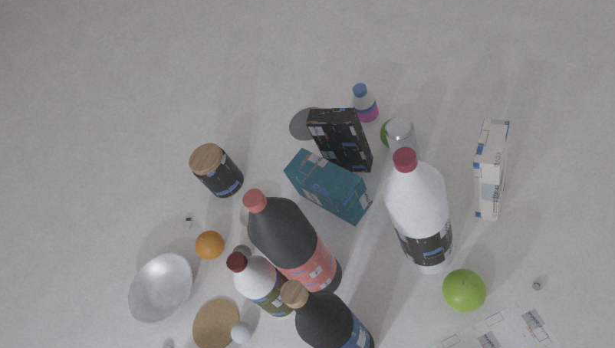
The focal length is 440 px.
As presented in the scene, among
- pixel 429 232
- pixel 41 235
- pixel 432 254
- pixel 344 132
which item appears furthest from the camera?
pixel 41 235

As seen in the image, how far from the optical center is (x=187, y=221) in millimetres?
1021

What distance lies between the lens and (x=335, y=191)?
32.40 inches

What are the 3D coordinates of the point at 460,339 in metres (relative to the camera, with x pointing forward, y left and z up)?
(0.715, -0.247, -0.268)

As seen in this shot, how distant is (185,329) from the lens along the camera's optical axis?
0.89 meters

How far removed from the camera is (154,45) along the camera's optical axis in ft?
4.86

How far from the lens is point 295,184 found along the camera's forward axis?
3.002 feet

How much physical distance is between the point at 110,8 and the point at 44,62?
31.9cm

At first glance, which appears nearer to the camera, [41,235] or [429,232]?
[429,232]

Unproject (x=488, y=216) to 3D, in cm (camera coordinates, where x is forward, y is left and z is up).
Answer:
(79.1, -32.3, -7.6)

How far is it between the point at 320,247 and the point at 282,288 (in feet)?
0.68

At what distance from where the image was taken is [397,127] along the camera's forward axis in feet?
2.67

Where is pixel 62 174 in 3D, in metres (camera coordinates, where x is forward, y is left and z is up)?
(1.274, 0.698, -0.001)

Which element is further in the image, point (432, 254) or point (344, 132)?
point (344, 132)

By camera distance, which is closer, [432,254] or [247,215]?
[432,254]

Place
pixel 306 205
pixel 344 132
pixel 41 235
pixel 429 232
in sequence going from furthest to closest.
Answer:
pixel 41 235 → pixel 306 205 → pixel 344 132 → pixel 429 232

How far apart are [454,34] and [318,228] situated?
0.58 metres

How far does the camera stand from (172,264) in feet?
3.14

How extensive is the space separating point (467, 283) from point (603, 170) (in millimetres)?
340

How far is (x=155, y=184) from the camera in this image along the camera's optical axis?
44.55 inches

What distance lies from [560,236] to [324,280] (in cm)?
40.8

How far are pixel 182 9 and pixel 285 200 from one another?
1.15 meters

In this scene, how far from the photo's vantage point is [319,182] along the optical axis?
0.84 m
